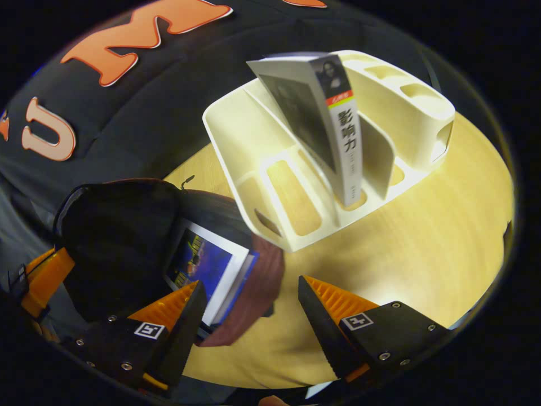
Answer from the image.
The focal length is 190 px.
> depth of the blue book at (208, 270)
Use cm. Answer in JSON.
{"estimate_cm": 25.0}
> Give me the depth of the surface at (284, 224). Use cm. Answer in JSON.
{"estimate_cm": 30.3}
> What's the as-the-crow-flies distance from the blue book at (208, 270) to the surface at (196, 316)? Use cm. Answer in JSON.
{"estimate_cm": 15.9}
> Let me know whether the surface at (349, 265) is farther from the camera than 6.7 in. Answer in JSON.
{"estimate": true}
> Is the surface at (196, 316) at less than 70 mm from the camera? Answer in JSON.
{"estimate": false}
